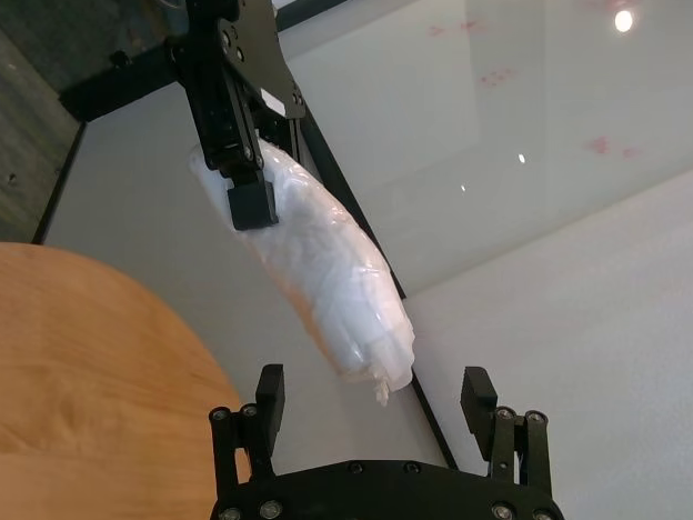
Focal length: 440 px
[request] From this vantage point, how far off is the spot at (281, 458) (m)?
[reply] 0.707
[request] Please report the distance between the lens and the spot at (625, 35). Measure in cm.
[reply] 114.9
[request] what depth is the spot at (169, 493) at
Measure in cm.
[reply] 39.9
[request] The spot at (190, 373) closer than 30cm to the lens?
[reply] Nope.
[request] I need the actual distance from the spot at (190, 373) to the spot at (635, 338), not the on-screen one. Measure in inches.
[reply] 24.2
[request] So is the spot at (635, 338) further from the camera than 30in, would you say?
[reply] Nope.
